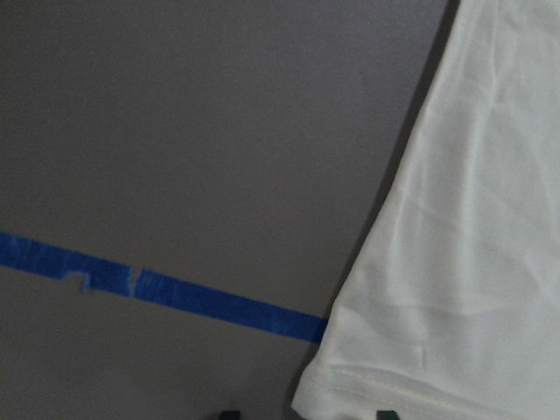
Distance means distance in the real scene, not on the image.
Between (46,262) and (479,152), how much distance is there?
0.159 metres

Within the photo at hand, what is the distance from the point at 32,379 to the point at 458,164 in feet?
0.549

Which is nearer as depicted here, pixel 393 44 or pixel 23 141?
pixel 23 141

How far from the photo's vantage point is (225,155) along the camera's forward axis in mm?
136

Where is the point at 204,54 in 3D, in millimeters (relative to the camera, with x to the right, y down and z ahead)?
(-24, -50, 129)

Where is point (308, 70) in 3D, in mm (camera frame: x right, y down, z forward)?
(9, -48, 138)

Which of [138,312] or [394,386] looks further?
[394,386]

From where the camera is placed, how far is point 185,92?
5.10 inches

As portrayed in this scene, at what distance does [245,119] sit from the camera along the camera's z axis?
0.135 meters

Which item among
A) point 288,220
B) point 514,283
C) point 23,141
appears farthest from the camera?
point 514,283

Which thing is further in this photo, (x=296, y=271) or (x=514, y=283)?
(x=514, y=283)

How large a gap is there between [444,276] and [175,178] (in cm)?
11.1

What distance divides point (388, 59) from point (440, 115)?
0.030m

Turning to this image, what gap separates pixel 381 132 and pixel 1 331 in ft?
0.464

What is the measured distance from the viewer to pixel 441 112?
0.153 m

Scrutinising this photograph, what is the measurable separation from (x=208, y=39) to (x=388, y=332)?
0.125 m

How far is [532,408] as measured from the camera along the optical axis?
0.187 m

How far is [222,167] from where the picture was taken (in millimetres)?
136

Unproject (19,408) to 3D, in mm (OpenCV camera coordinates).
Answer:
(-84, 63, 130)

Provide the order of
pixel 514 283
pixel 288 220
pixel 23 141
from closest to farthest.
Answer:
pixel 23 141
pixel 288 220
pixel 514 283

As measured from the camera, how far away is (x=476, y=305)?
6.69 inches

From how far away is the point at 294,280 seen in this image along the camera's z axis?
0.487 ft

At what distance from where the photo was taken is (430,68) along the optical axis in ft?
0.491
